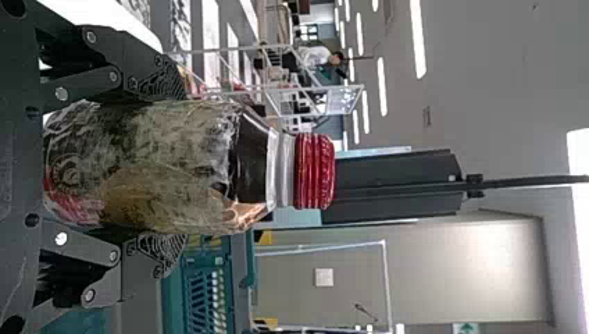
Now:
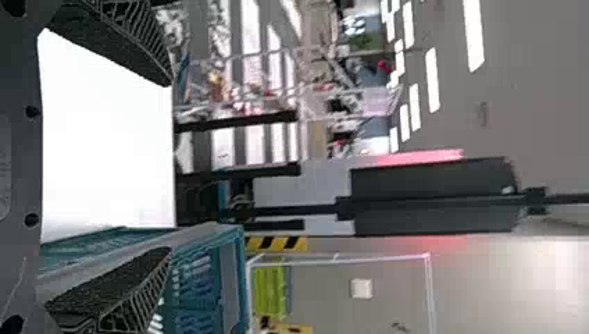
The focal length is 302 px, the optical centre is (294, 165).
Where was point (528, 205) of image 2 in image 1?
[469, 189]
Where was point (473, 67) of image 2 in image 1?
[419, 74]
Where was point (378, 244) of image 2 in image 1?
[339, 234]
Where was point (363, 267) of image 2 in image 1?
[325, 256]
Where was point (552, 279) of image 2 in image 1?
[485, 257]
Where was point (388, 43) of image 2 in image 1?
[342, 49]
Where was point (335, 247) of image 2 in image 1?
[296, 239]
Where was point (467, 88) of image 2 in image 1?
[413, 93]
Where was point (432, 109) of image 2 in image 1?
[383, 112]
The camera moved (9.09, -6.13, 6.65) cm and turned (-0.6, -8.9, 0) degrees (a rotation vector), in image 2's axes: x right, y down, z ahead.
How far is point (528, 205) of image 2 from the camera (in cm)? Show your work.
Match in image 1: (469, 189)
Lens distortion: small
Without the rotation = (469, 189) rotated by (0.6, 8.9, 0) degrees = (538, 188)
Parallax in y = 188 − 205 = -17 px
Pixels from centre = 188 − 165 = 23 px
Depth = (focal length × move down − pixels from centre × move ahead) / parallax = (302 × (-6.13) − 23 × 6.65) / (-17) = (-1851.26 − 152.95) / (-17) = -2004.21 / (-17) = 117.9 cm
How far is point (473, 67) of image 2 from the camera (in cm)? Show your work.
Match in image 1: (419, 74)
Lens distortion: small
Without the rotation = (419, 74) rotated by (0.6, 8.9, 0) degrees = (479, 63)
Parallax in x = 479 − 473 = 6 px, too small to triangulate
Depth by eye ≈ 380.8 cm
